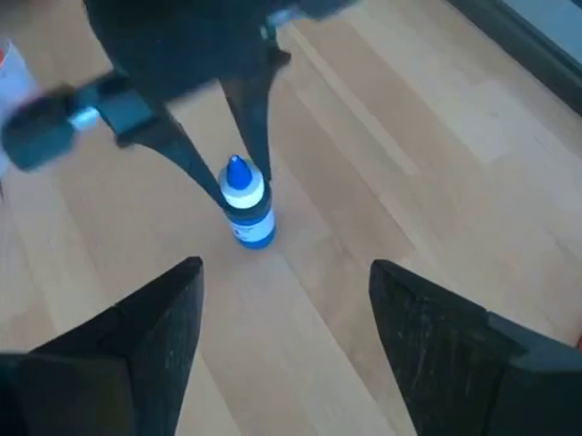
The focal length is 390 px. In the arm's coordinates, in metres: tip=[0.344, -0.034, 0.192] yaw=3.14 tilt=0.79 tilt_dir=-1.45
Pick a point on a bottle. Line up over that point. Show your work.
Bottle: at (246, 193)
Where the gripper would land: (296, 353)
Gap right in the picture ≈ -0.025 m
Gap up in the picture ≈ 0.084 m
Picture right, in the arm's axes = (cos(yaw), sin(yaw)) = (cos(3.14), sin(3.14)) = (-1.000, 0.002)
Picture up, in the arm's axes = (-sin(yaw), cos(yaw)) = (-0.002, -1.000)
Move = gap right * picture right + gap up * picture up = -0.025 * (-1.000, 0.002) + 0.084 * (-0.002, -1.000) = (0.025, -0.084) m
Goal = tip + move = (0.344, -0.034) + (0.025, -0.084) = (0.369, -0.118) m
Length of the move = sqrt(0.025^2 + (-0.084)^2) = 0.088 m
Lined up to begin with (within 0.02 m)? 0.088 >= 0.02, so no
